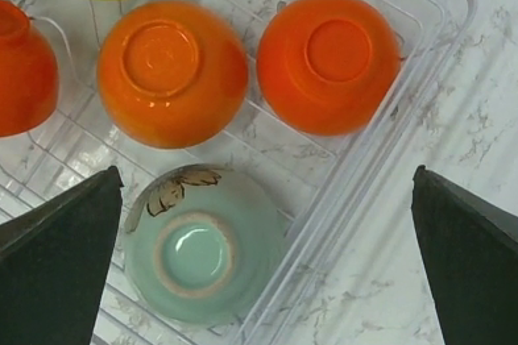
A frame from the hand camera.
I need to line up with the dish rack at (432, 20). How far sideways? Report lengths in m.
right 0.14 m

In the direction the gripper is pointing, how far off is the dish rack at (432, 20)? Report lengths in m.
approximately 0.26 m

